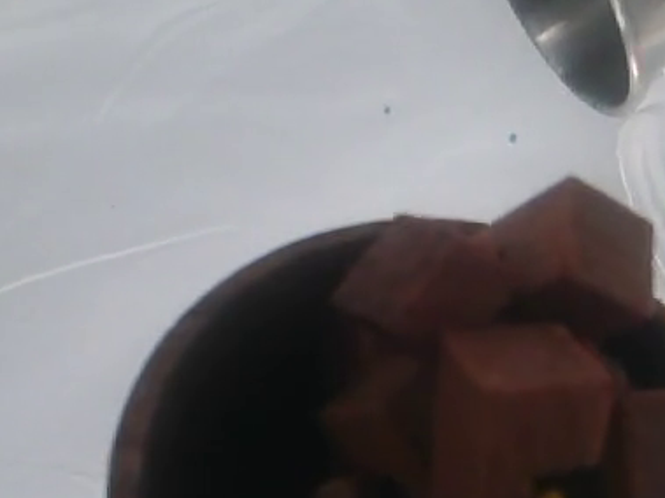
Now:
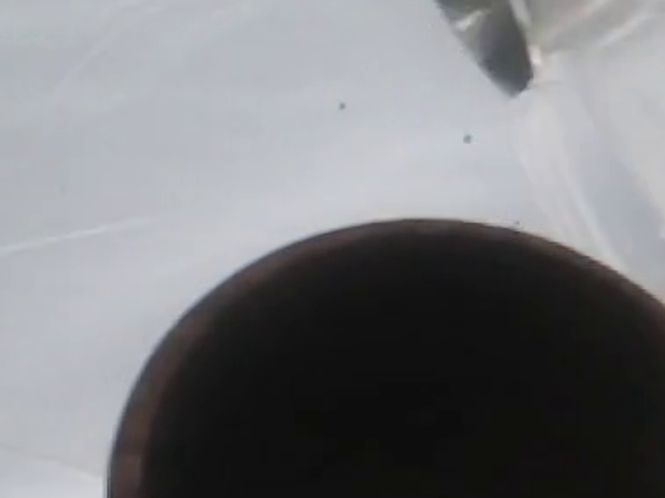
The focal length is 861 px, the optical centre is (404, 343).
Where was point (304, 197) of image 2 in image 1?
[350, 206]
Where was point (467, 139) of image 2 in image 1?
[512, 138]
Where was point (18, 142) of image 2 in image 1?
[66, 166]
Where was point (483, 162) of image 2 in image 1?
[528, 162]
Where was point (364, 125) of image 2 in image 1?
[407, 131]
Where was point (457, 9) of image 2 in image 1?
[536, 18]
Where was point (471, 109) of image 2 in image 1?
[514, 109]
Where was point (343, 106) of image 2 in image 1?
[386, 113]
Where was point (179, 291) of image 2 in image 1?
hidden
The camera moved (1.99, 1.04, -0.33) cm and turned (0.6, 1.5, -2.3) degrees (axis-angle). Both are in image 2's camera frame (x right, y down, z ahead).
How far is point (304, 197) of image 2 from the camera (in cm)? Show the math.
Match in image 1: (350, 206)
Lens distortion: small
Without the rotation = (350, 206) rotated by (-0.6, -1.5, 2.3) degrees = (333, 212)
Disparity in x = 333 - 304 = 29 px
Pixels from centre = 333 - 404 = -71 px
Depth = (focal length · move right - pixels from centre · move ahead) / disparity = (861 · 1.99 - (-71) · (-0.33)) / 29 = (1713.39 - 23.43) / 29 = 1689.96 / 29 = 58.3 cm
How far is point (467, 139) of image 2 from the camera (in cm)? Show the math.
Match in image 1: (512, 138)
Lens distortion: small
Without the rotation = (512, 138) rotated by (-0.6, -1.5, 2.3) degrees = (497, 152)
Disparity in x = 497 - 467 = 30 px
Pixels from centre = 497 - 404 = 93 px
Depth = (focal length · move right - pixels from centre · move ahead) / disparity = (861 · 1.99 - 93 · (-0.33)) / 30 = (1713.39 - (-30.69)) / 30 = 1744.08 / 30 = 58.1 cm
